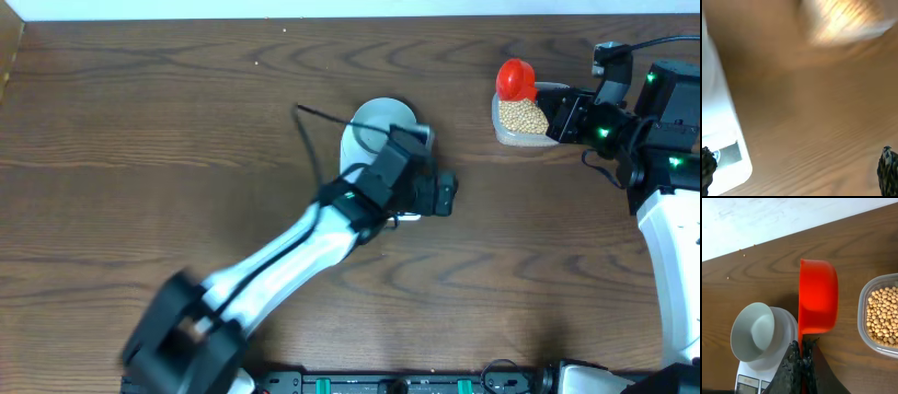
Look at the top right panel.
Q1. How far is the fingertip position from the small grey display near (726, 155)?
A1. approximately 118 mm

